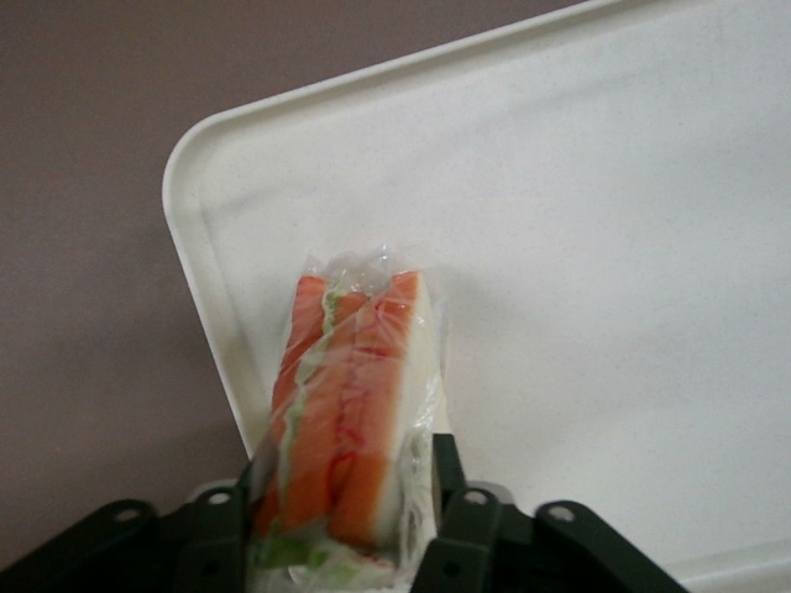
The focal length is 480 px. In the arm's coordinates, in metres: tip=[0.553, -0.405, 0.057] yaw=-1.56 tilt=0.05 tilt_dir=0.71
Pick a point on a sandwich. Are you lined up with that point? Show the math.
Sandwich: at (352, 384)
Spot straight below the gripper: (363, 456)
Offset right in the picture ≈ -0.003 m
Offset up in the picture ≈ 0.027 m
Picture right, in the arm's axes = (cos(yaw), sin(yaw)) = (cos(-1.56), sin(-1.56)) = (0.011, -1.000)
Picture up, in the arm's axes = (-sin(yaw), cos(yaw)) = (1.000, 0.011)
Move = offset right × picture right + offset up × picture up = -0.003 × (0.011, -1.000) + 0.027 × (1.000, 0.011) = (0.027, 0.003) m
Target = tip + move = (0.553, -0.405) + (0.027, 0.003) = (0.580, -0.402) m
Distance to move = √(0.027² + 0.003²) = 0.027 m
Lined up (within 0.02 m)? 0.027 ≥ 0.02, so no
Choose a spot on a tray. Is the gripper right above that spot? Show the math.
Tray: at (593, 222)
Spot straight below the gripper: (363, 456)
Offset right in the picture ≈ 0.093 m
Offset up in the picture ≈ 0.080 m
Picture right, in the arm's axes = (cos(yaw), sin(yaw)) = (cos(-1.56), sin(-1.56)) = (0.011, -1.000)
Picture up, in the arm's axes = (-sin(yaw), cos(yaw)) = (1.000, 0.011)
Move = offset right × picture right + offset up × picture up = 0.093 × (0.011, -1.000) + 0.080 × (1.000, 0.011) = (0.081, -0.092) m
Target = tip + move = (0.553, -0.405) + (0.081, -0.092) = (0.634, -0.497) m
Distance to move = √(0.081² + (-0.092)²) = 0.123 m
Lined up (within 0.02 m)? 0.123 ≥ 0.02, so no
